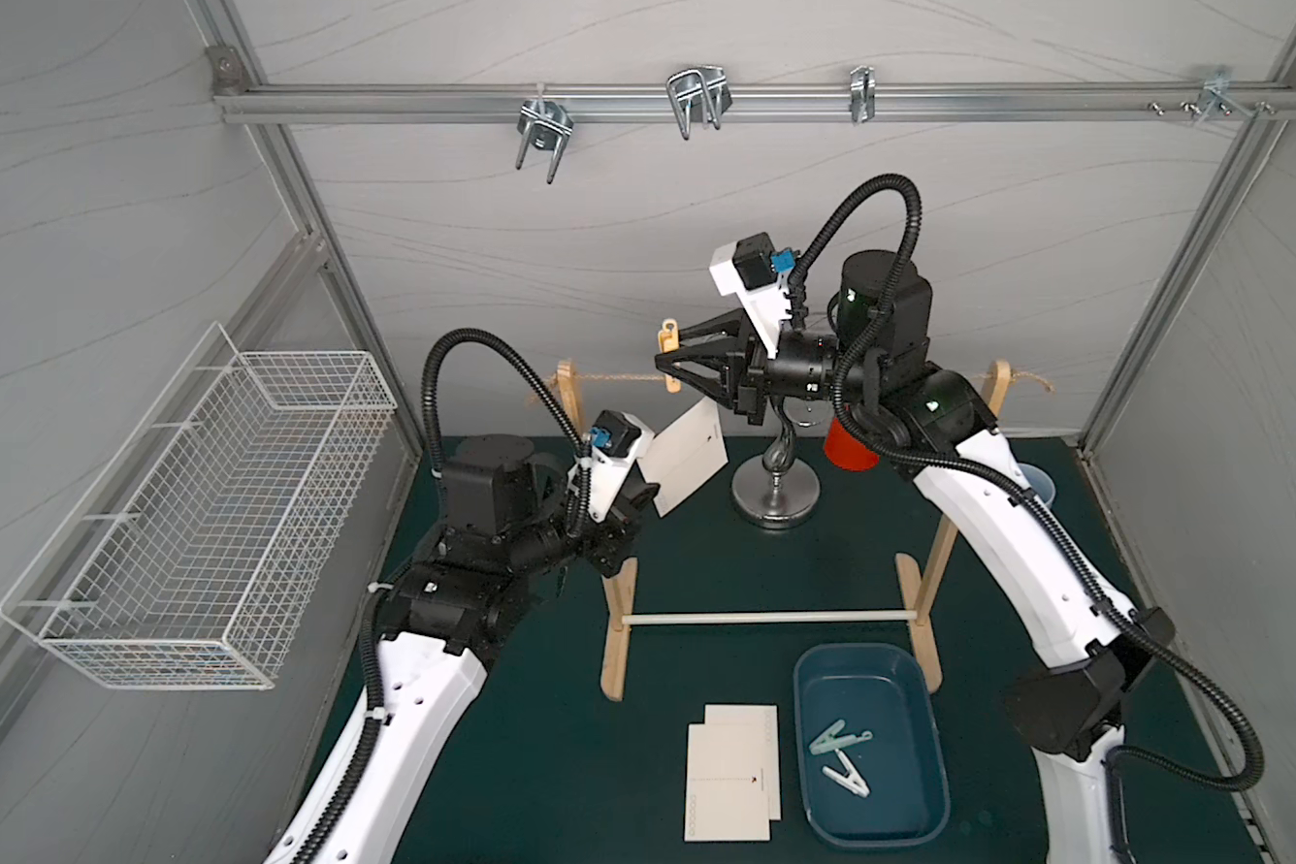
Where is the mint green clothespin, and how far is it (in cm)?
(826, 743), 87.9 cm
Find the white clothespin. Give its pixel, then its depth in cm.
(852, 780), 85.6 cm
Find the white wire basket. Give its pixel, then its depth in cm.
(212, 560), 69.0 cm
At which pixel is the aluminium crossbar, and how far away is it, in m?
(1222, 99), 0.786 m
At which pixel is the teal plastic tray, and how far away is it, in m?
(880, 689), 0.941 m
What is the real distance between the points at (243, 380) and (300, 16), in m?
0.406
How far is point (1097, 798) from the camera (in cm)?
59.3
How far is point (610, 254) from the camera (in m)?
0.987
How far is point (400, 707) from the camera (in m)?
0.451
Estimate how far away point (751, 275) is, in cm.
54.6
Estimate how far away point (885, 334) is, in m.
0.532
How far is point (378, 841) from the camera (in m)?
0.419
